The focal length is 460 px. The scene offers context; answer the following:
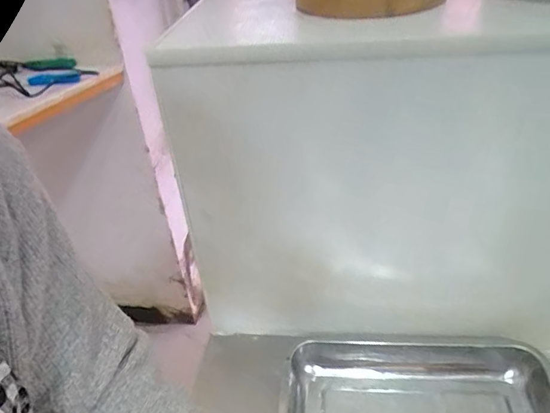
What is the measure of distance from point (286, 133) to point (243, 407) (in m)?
0.40

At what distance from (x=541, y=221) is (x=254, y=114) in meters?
0.40

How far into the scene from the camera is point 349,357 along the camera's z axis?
2.108ft

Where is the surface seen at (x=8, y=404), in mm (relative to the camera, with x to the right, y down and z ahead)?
(-135, 100, 232)

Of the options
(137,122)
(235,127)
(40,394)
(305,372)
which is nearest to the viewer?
(40,394)

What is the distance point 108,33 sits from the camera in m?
1.02

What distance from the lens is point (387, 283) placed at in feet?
2.11

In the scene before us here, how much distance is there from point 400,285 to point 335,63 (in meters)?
0.35

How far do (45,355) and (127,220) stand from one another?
1.17m

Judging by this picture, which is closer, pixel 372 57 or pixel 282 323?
pixel 372 57

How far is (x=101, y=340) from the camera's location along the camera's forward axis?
313 millimetres

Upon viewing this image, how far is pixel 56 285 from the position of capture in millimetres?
281

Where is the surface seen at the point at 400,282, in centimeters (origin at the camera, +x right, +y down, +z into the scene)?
(17.6, 10.7, 64.2)

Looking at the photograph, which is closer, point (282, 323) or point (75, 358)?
point (75, 358)

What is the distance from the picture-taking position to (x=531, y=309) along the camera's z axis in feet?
2.10

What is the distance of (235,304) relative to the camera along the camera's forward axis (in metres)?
0.71

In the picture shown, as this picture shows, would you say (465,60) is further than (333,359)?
No

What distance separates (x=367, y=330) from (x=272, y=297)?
15.5cm

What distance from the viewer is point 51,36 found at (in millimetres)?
1043

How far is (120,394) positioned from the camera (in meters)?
0.32

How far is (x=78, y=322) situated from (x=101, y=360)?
0.119 feet

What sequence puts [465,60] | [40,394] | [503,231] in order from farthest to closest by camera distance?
1. [503,231]
2. [465,60]
3. [40,394]

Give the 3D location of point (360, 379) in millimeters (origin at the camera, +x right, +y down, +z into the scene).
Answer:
(121, 246, 651)
